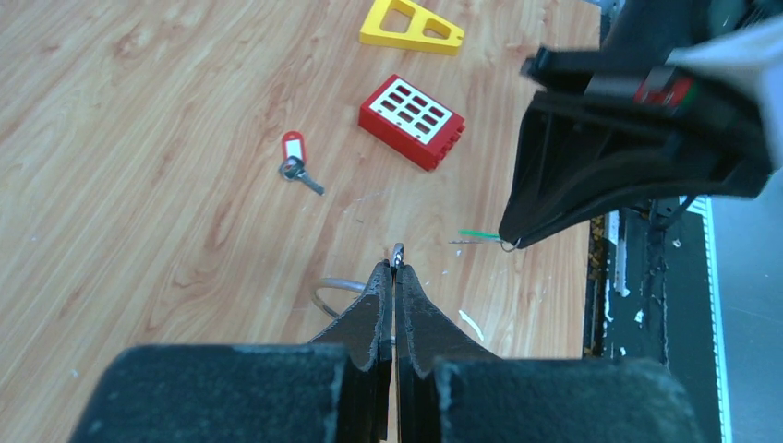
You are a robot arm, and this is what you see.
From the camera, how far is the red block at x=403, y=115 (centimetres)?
It's roughly 42.0 cm from the lens.
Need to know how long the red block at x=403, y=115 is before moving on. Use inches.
It measures roughly 4.1 in.
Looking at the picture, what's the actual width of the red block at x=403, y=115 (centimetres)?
My estimate is 6.8 cm.
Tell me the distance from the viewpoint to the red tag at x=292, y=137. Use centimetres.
Roughly 42.2 cm from the viewpoint.
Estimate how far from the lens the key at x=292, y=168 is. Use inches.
It's roughly 15.9 in from the lens.
